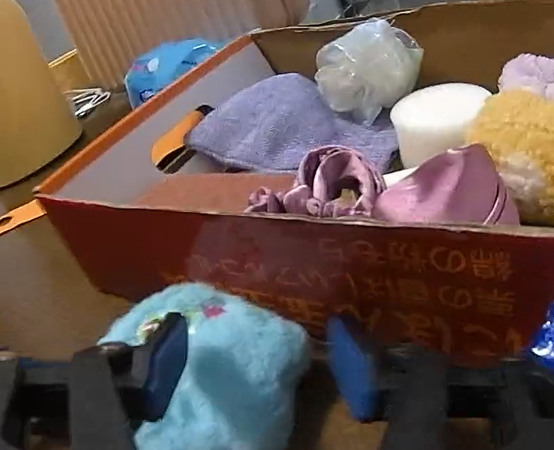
Please report the distance between the lens and the spot at pixel (342, 117). (Unit: millimetres) 321
Distance of the spot at pixel (235, 338) from the lens (millimetres)? 170
Guess how far the spot at pixel (273, 195) is from the lens. (Unit: millimetres) 212
As seen in the photo, which lies farther from the camera: the spot at pixel (546, 274) or the spot at pixel (135, 298)? spot at pixel (135, 298)
